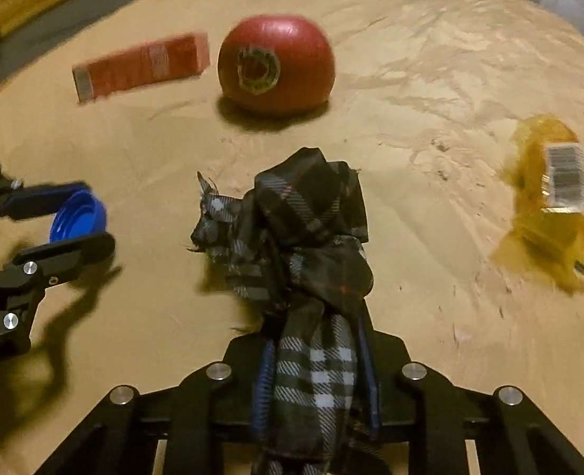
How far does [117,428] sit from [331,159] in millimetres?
164

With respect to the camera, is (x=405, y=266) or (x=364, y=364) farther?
(x=405, y=266)

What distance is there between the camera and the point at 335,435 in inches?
2.76

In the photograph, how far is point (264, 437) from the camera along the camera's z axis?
0.215 feet

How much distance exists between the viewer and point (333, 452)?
70 millimetres

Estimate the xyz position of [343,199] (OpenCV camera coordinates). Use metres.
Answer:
(0.016, -0.012, 0.097)

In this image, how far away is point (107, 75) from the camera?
0.23m

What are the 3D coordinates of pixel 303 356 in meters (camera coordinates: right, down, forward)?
(0.003, 0.031, 0.080)

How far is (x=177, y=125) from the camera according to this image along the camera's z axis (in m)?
0.21

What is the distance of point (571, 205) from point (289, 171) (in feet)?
0.44

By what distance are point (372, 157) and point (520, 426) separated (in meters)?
0.16

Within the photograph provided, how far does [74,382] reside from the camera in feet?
0.38

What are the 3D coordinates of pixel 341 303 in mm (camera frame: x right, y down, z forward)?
(14, 19, 90)

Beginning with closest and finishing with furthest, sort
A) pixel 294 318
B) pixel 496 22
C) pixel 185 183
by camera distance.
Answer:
pixel 294 318, pixel 185 183, pixel 496 22

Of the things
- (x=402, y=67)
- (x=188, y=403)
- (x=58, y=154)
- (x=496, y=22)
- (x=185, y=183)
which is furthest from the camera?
(x=496, y=22)

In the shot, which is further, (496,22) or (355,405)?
(496,22)

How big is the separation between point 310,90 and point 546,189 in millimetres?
145

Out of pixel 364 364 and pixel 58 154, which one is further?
pixel 58 154

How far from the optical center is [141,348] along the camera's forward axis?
0.12 m

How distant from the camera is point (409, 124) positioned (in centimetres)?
20.2

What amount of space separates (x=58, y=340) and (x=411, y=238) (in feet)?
0.60

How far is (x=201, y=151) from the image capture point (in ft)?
0.62

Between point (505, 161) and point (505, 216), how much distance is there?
52 mm
